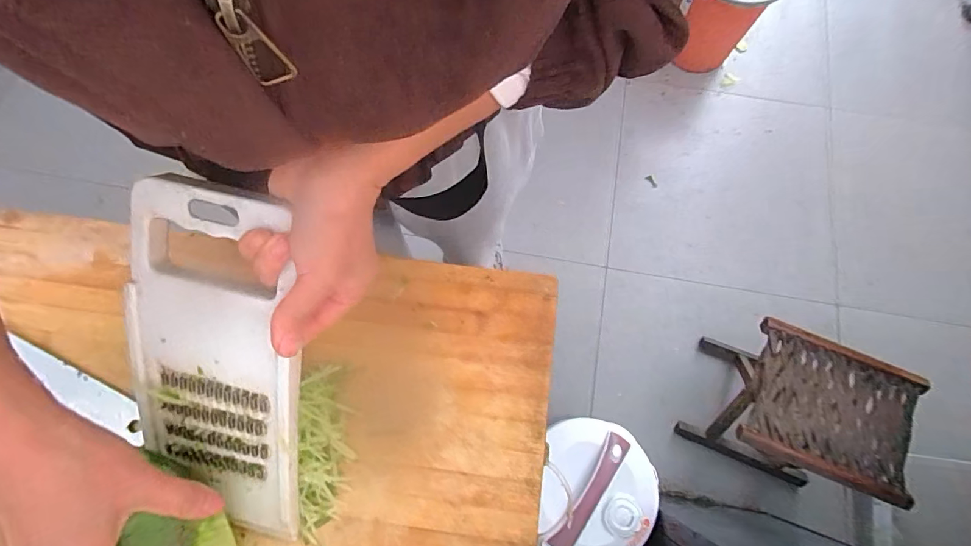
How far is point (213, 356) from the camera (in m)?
0.28
